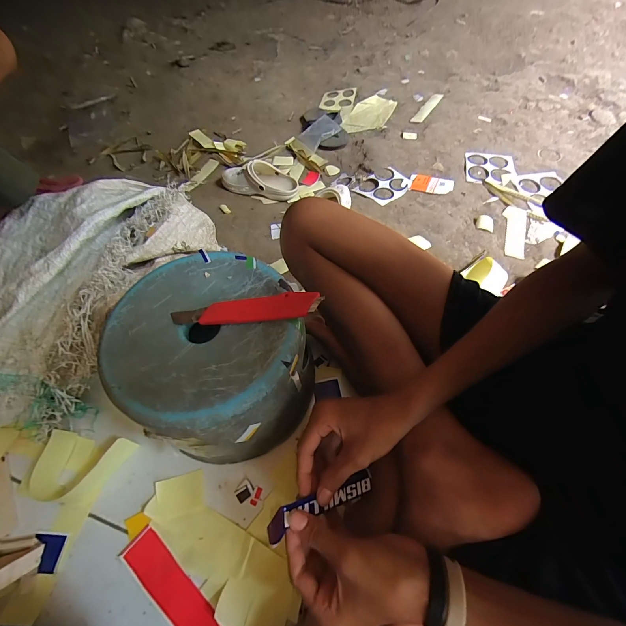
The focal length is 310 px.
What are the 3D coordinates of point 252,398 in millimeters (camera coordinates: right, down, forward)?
(-60, 85, 309)

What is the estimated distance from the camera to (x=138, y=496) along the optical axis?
40.9 cm

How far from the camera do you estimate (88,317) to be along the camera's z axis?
433 mm

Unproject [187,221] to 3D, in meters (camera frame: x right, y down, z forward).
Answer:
(-0.249, -0.181, 0.615)

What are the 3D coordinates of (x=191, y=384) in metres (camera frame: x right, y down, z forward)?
(-0.126, 0.074, 0.321)

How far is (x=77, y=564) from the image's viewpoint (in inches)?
14.66

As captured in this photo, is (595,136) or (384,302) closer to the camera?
(384,302)

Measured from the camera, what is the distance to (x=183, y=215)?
604 millimetres

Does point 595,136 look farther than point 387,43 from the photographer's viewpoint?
No

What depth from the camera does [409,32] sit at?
1440 millimetres

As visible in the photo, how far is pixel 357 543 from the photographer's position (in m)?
0.269

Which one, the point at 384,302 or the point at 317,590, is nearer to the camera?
the point at 317,590

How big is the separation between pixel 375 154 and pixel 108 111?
112.2 cm

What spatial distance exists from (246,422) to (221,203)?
759 mm

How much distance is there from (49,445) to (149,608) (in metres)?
0.254

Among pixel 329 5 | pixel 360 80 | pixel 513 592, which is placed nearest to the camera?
pixel 513 592

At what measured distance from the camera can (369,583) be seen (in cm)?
24.9

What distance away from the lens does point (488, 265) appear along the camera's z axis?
670 mm

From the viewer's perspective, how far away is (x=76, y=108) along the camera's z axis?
1.233 meters

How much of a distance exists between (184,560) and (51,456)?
0.241m

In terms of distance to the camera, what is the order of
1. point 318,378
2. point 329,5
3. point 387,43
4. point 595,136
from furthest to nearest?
point 329,5, point 387,43, point 595,136, point 318,378

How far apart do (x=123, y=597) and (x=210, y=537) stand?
108 mm

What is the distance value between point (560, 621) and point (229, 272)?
1.446 feet
